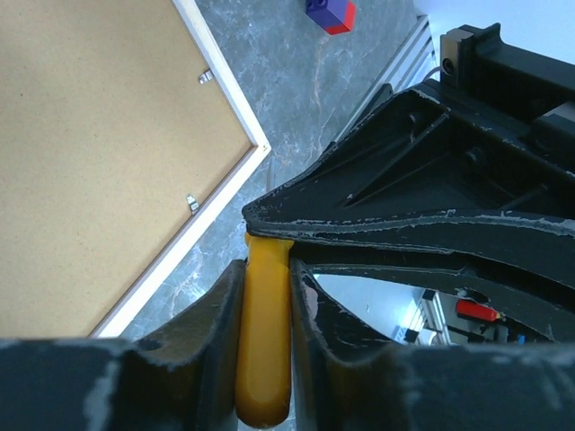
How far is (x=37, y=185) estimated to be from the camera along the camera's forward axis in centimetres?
26.8

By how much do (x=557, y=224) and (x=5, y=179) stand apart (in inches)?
11.91

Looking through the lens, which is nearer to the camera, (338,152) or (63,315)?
(338,152)

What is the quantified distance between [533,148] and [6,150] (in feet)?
0.970

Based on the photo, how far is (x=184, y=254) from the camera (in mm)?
357

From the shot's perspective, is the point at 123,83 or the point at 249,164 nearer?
the point at 123,83

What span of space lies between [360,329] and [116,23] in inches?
12.23

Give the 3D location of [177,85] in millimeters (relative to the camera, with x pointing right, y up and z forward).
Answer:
(-99, 116, 342)

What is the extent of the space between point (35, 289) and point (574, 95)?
0.318 metres

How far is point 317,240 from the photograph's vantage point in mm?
134

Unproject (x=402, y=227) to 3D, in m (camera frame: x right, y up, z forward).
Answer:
(0.035, -0.004, 0.119)

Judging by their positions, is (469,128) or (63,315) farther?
(63,315)

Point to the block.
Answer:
(330,13)

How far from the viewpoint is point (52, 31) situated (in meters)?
0.261

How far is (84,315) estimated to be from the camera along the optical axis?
0.299 m

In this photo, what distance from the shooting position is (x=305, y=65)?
48.6cm

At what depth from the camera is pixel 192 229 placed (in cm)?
36.1

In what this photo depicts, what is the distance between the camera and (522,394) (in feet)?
0.106
